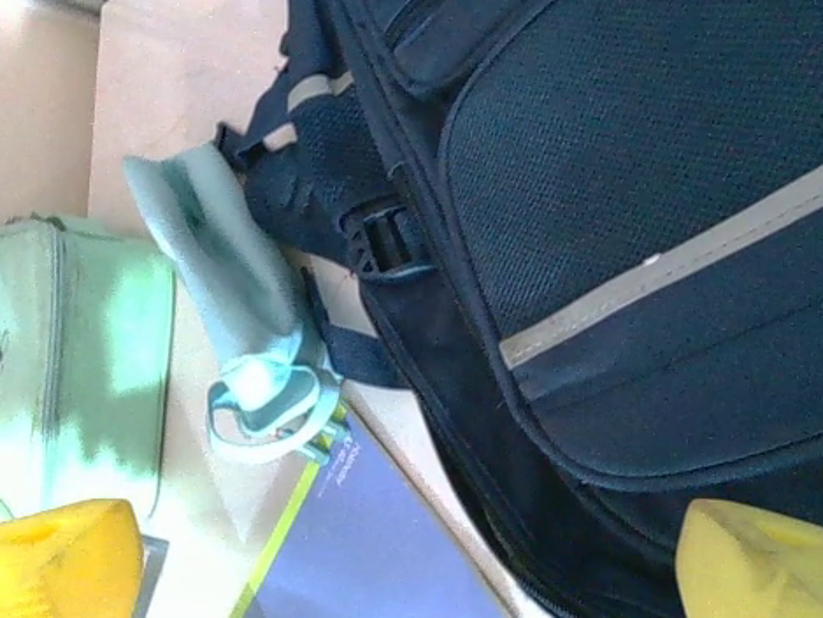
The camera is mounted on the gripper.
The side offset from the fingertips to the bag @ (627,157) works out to 63 mm to the right.
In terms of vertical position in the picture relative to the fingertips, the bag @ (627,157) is further up.
